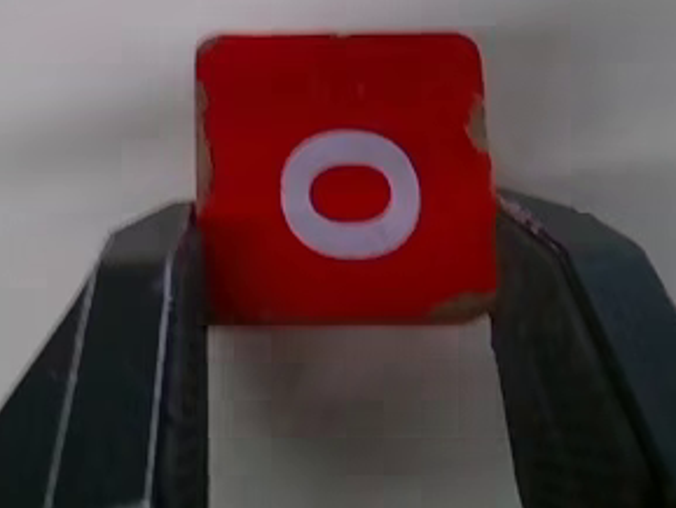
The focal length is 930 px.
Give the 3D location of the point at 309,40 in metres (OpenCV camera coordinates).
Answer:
(-0.003, -0.023, 0.098)

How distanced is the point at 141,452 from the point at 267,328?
0.134 ft

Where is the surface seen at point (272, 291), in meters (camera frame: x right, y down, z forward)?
(-0.007, 0.004, 0.094)

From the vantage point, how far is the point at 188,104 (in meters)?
0.113

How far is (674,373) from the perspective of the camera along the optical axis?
68 mm

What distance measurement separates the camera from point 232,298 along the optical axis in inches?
3.72

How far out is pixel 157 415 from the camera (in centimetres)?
6.5

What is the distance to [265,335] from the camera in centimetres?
10.3

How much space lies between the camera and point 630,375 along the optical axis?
0.068 m

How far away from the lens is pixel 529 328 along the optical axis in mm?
84

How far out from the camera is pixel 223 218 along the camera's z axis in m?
0.095

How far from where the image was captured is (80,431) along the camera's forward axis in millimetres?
64

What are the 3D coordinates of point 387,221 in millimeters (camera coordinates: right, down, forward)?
(5, -3, 94)

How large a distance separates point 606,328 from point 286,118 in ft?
0.134
